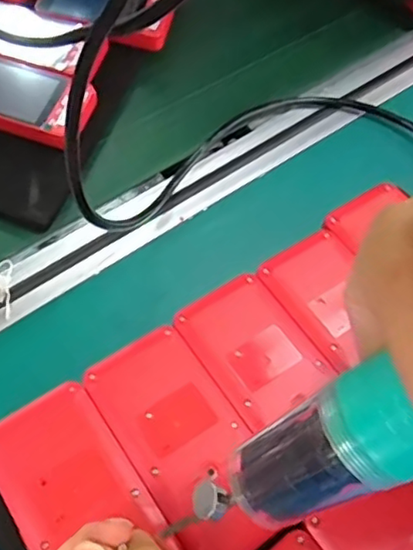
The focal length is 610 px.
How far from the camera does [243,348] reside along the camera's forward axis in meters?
0.354

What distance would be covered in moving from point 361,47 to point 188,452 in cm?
54.4

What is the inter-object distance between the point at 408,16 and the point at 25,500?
1.945ft

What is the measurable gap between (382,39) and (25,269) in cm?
47.2

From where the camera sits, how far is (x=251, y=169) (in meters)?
0.519

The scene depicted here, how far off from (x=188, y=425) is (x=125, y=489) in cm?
4.7

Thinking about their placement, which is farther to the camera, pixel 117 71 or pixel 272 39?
pixel 272 39

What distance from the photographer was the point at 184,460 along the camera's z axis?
0.318 m

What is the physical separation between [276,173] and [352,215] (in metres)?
0.123

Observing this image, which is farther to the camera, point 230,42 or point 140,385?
point 230,42

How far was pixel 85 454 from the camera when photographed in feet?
1.018

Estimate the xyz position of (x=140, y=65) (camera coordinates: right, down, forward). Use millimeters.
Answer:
(-61, -190, 549)

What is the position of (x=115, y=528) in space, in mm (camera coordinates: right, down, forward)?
(-34, 93, 226)

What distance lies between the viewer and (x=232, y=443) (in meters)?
0.327

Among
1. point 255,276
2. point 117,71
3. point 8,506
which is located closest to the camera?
point 8,506

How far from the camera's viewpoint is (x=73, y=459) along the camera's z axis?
30.8 centimetres

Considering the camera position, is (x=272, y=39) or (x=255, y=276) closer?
(x=255, y=276)

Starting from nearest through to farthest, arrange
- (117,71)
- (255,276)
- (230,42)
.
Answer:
(255,276), (117,71), (230,42)

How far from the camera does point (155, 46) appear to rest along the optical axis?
55.1 cm

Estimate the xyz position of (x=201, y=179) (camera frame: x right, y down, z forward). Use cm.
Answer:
(-0.6, -8.0, 51.3)

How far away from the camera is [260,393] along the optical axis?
0.342 metres

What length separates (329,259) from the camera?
1.298 ft

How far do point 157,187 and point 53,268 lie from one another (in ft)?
0.367
